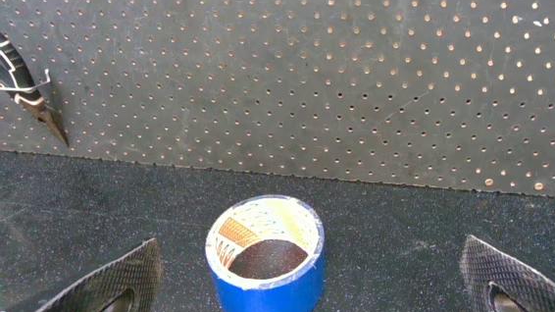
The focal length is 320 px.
Suppose two copies of the black perforated pegboard near column 429, row 76 slid sideways at the same speed in opposite directions. Which way, right or left, is the one that exits the photo first going?
A. left
B. right
B. right
Suppose a robot must pull the black perforated pegboard near column 429, row 76, not push it, so it lines up with the image centre. Which side of the black perforated pegboard near column 429, row 76 should the gripper hold, left or right?
A. left
B. right
A. left
During a left-to-right gripper sweep in the camera's view, is the tape roll reached before or after the gripper's present spot?
A. before
B. after
A. before
